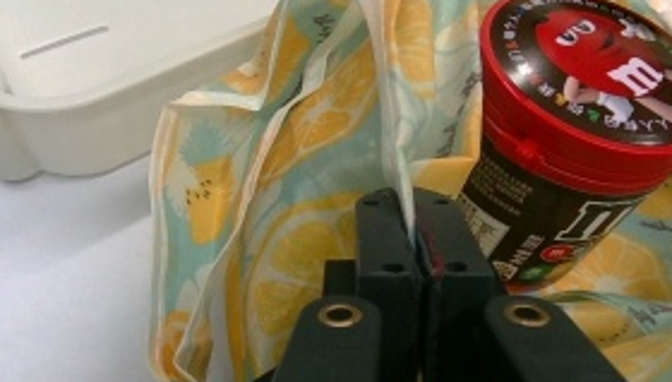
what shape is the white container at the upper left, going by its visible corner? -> It looks like a box or tray with a rounded corner and a protruding rim.
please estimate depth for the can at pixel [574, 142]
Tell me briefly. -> Somewhere near 12.1 centimetres.
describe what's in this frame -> A black gripper is pinching the edge of a fruit-patterned bag or sheet, with a red-lidded M&M's tub on the right and part of a white plastic container at the upper left, all over a white surface.
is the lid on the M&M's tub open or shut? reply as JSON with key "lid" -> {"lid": "shut"}
